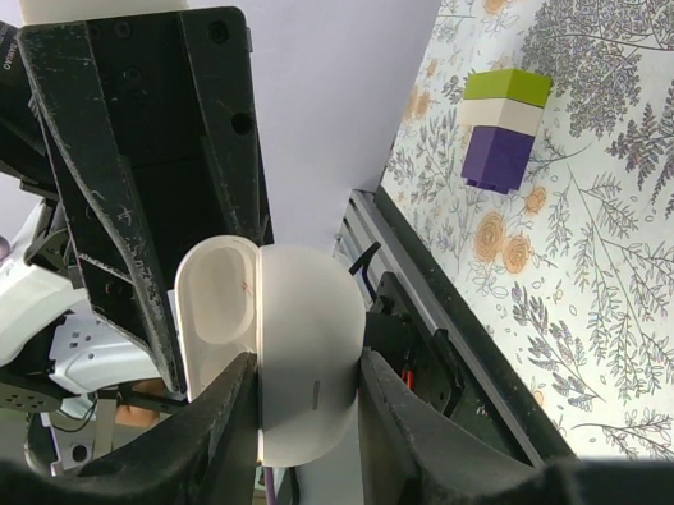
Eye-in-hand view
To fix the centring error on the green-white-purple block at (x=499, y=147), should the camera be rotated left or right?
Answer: Right
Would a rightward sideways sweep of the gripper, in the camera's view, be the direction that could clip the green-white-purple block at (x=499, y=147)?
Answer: Yes
